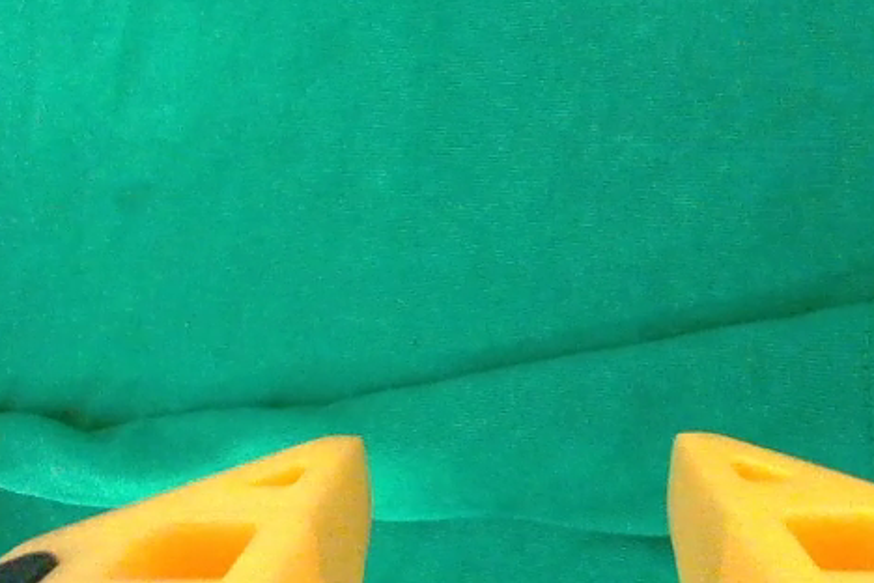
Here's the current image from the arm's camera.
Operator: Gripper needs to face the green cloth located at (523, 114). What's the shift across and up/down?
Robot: 0.1 inches to the right and 0.7 inches up
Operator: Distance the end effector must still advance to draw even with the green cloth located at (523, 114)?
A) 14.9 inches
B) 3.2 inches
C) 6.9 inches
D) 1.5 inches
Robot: B
